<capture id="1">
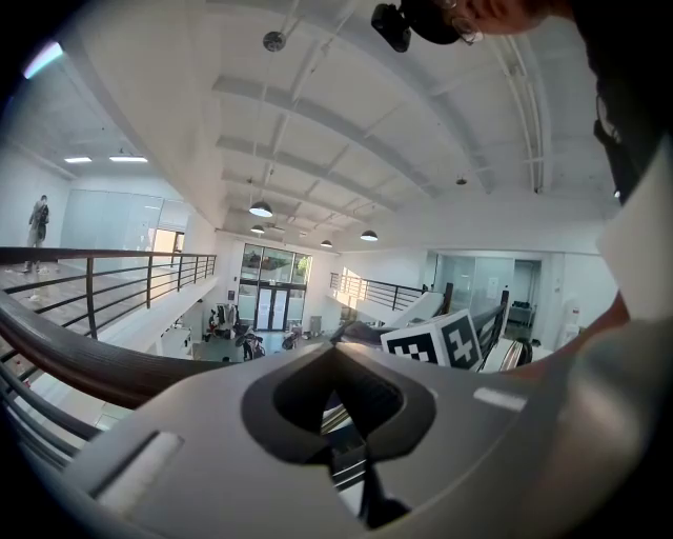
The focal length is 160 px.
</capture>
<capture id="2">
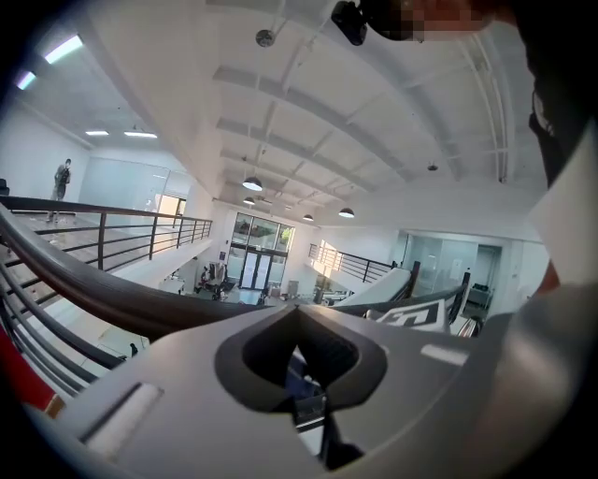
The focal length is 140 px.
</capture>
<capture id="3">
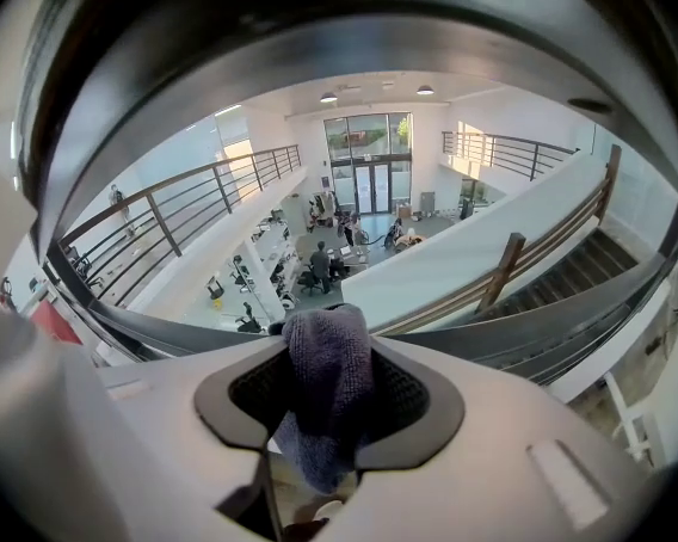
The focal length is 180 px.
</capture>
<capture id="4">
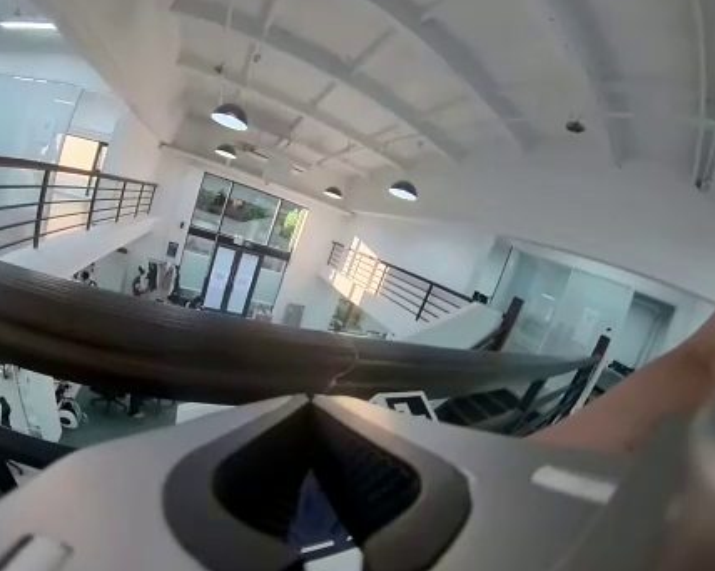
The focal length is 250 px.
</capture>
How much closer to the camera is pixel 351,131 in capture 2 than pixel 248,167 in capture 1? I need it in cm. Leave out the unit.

109

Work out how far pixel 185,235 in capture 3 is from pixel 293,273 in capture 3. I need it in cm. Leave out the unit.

354

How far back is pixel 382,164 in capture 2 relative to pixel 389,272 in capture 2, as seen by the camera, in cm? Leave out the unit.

54

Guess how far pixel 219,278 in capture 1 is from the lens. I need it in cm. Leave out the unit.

608

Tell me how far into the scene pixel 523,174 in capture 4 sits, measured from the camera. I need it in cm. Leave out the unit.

361

